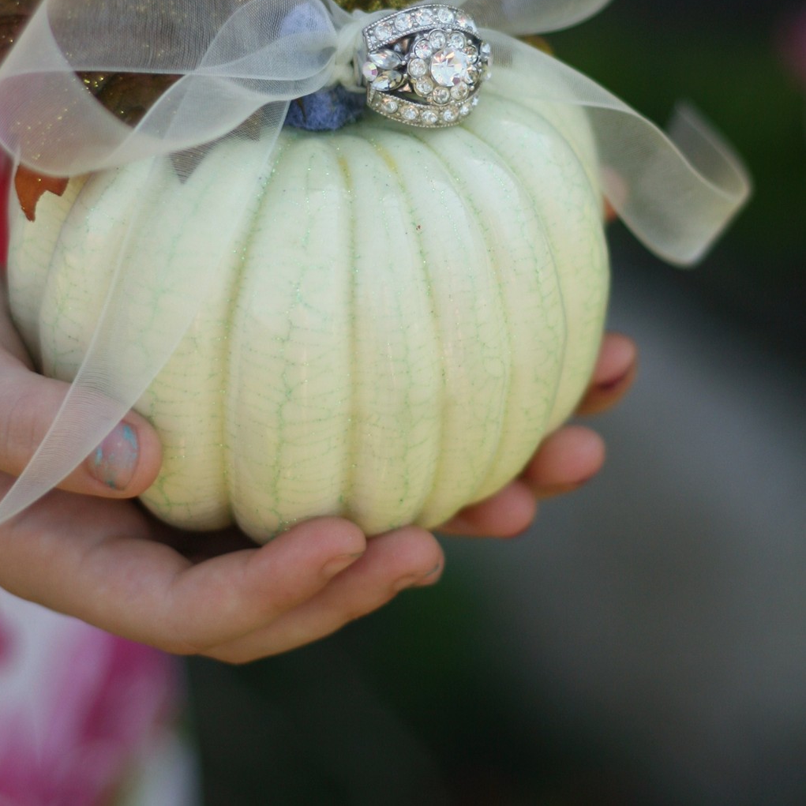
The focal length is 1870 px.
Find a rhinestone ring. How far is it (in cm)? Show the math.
Position in the image: (424, 65)
Edges: (356, 69), (490, 62)
Span in pixels = √((490 - 356)² + (69 - 62)²) = 134 px
Physical span ≈ 2.3 cm
Depth = focal length · physical span / span in pixels = 1870 · 2.3 / 134 = 32.1 cm
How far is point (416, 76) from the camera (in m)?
0.317
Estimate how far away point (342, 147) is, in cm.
32.9
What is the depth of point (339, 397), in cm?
31.7
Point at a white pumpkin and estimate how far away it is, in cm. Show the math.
Position in the image: (350, 315)
Edges: (43, 362), (606, 272)
Span in pixels = √((606 - 43)² + (362 - 272)²) = 570 px
Physical span ≈ 9.9 cm
Depth = focal length · physical span / span in pixels = 1870 · 9.9 / 570 = 32.5 cm
